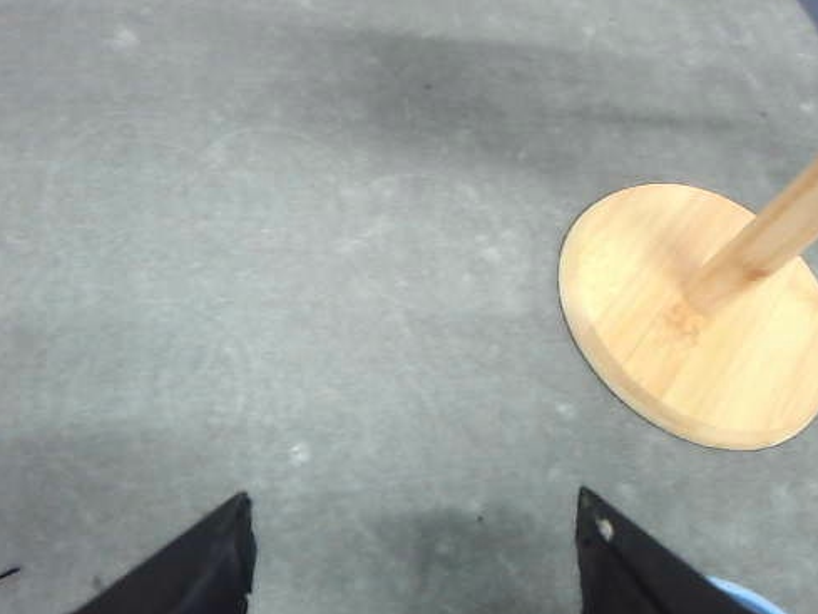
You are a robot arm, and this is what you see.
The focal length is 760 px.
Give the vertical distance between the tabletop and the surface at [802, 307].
1.5 cm.
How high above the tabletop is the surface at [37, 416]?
0.0 cm.
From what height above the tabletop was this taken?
30.0 cm.
